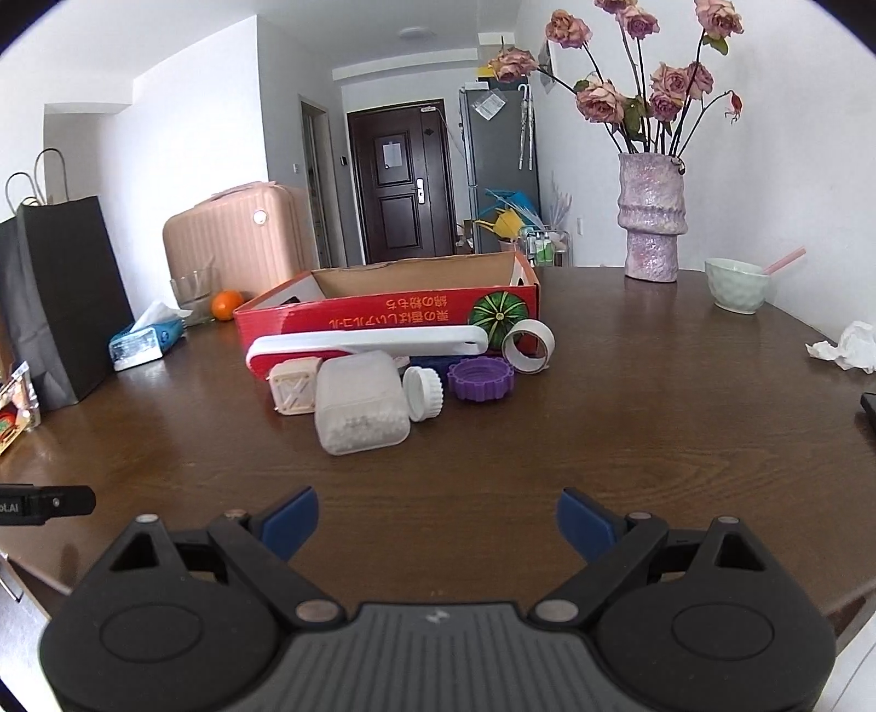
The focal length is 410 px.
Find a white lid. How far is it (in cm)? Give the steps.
Location: (424, 389)
Edge pixels: (418, 367), (429, 418)
Apparent span = sqrt((429 - 418)**2 + (418 - 367)**2) = 52 px
Real span ~ 3.8 cm
Distance = focal length * real span / apparent span = 410 * 3.8 / 52 = 30.0 cm
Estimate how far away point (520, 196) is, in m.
2.490
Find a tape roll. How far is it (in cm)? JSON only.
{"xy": [527, 327], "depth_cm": 34.4}
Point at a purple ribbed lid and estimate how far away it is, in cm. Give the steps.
Location: (482, 379)
Edge pixels: (448, 379), (513, 379)
Apparent span = 513 - 448 = 65 px
Real span ~ 5.1 cm
Distance = focal length * real span / apparent span = 410 * 5.1 / 65 = 32.2 cm
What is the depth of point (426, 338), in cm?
32.7
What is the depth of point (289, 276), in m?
0.716
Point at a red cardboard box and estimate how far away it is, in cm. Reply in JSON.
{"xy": [424, 300], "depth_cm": 37.7}
